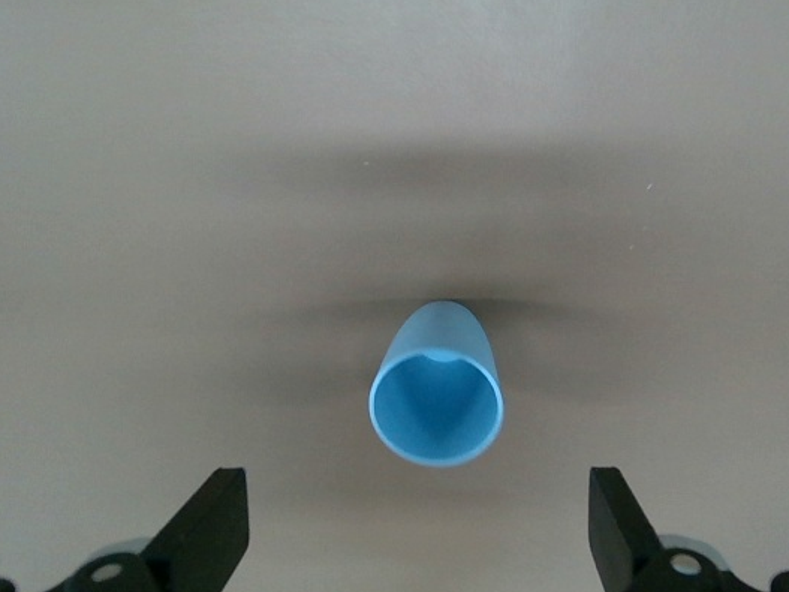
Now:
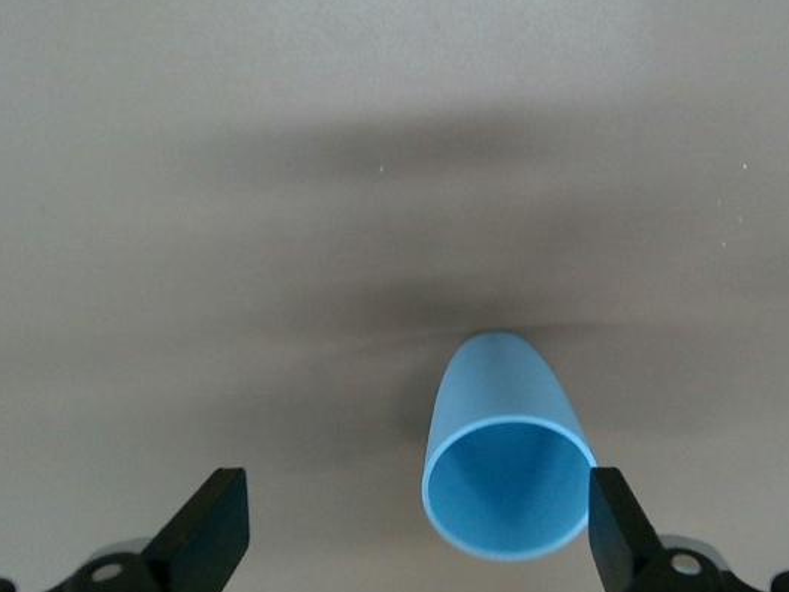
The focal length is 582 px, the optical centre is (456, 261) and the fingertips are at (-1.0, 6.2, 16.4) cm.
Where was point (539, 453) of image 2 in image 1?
[468, 396]
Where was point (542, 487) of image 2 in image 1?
[466, 418]
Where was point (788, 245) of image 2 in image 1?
[684, 252]
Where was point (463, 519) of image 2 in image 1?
[401, 431]
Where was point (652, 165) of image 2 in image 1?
[577, 181]
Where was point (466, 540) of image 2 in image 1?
[401, 447]
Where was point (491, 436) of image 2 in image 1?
[434, 382]
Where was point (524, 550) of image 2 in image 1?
[445, 458]
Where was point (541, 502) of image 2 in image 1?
[462, 428]
